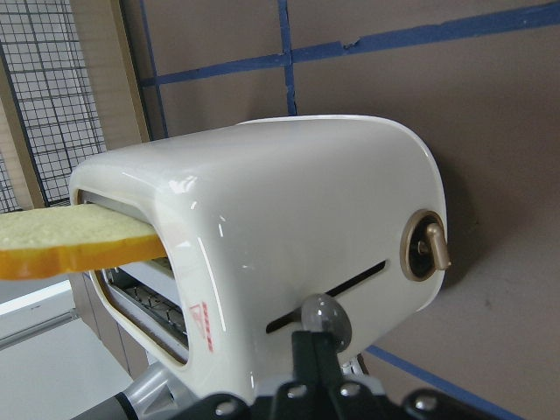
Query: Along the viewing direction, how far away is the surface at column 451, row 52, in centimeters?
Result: 22.5 cm
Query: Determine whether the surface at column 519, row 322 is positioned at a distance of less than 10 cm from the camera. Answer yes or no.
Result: no
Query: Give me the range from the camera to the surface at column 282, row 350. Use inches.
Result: 6.5 in
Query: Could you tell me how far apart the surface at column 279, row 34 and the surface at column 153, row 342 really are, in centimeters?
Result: 24.3 cm
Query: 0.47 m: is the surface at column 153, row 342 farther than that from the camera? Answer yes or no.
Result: no
